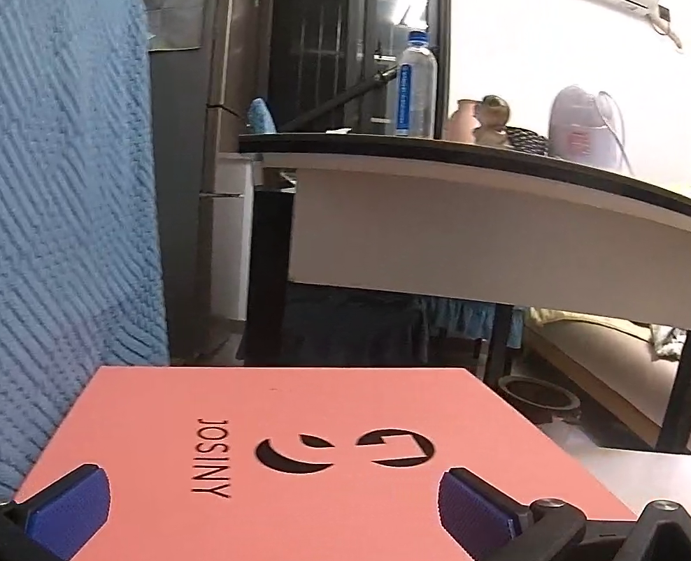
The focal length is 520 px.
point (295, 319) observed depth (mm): 1289
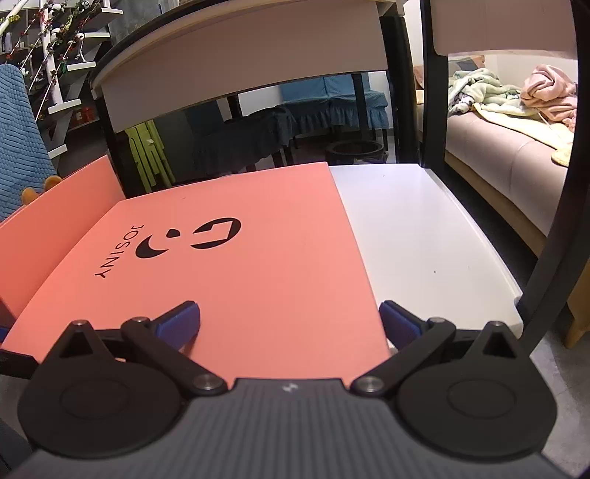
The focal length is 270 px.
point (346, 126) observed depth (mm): 1709
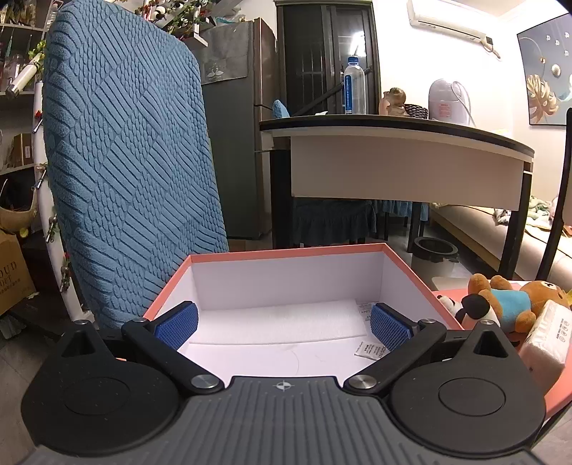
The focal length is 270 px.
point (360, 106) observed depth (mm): 669
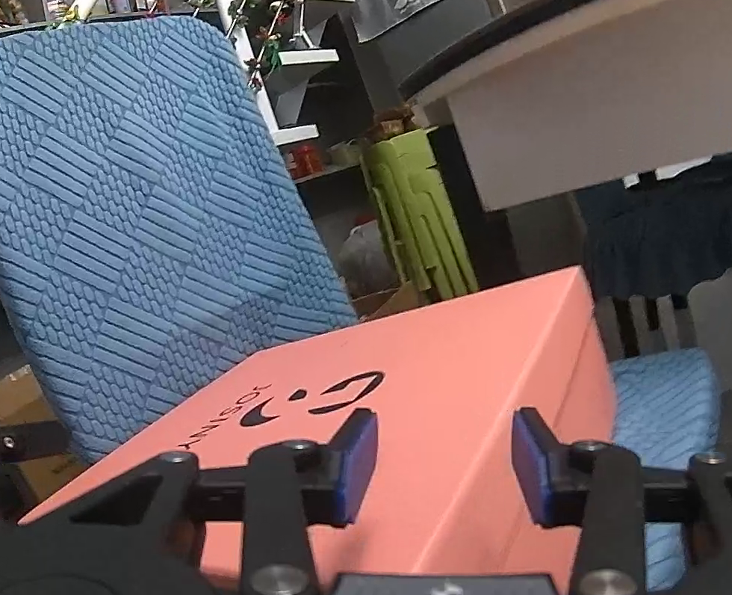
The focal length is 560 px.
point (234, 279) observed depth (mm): 555
